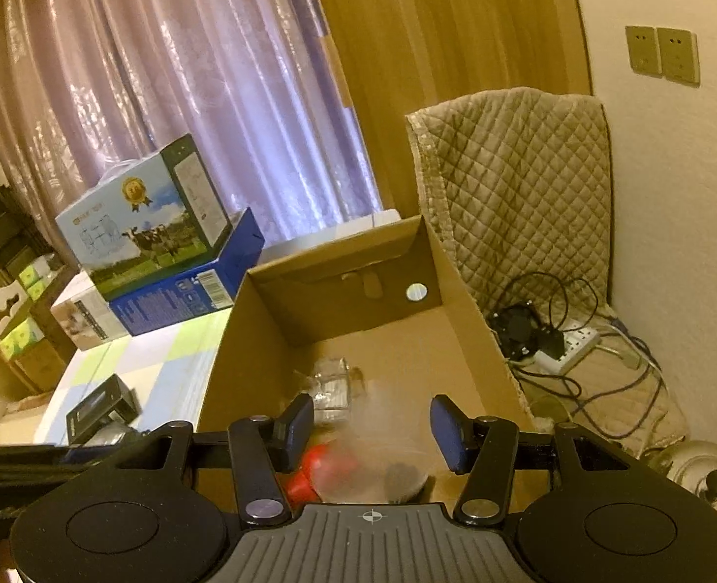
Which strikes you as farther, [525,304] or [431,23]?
[525,304]

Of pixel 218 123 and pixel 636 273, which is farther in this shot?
pixel 218 123

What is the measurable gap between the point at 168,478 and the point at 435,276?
1.316 feet

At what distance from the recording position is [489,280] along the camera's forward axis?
0.74m

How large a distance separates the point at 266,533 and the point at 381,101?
2.264ft

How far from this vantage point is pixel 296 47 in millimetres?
1167

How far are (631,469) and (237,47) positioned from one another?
161.6cm

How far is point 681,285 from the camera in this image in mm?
488

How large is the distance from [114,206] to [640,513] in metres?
0.67

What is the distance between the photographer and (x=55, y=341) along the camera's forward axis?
1.05 metres

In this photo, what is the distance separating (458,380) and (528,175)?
0.48 meters

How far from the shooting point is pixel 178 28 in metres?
1.10

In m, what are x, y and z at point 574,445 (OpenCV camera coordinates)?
(0.051, 0.036, 0.071)

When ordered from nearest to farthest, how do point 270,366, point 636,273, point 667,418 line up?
point 270,366
point 667,418
point 636,273

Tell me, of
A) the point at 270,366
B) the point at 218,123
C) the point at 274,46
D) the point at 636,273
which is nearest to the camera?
the point at 270,366

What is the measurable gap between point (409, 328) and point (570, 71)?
0.63 metres

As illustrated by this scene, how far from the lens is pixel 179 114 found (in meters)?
1.32

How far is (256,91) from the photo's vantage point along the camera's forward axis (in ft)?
4.26

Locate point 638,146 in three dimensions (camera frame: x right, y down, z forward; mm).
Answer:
(524, -286, 512)

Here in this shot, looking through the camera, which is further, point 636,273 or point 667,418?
point 636,273

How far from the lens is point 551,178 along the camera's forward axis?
636 mm

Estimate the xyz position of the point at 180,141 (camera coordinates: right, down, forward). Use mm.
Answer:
(-293, -251, 524)

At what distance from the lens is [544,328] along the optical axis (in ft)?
2.39
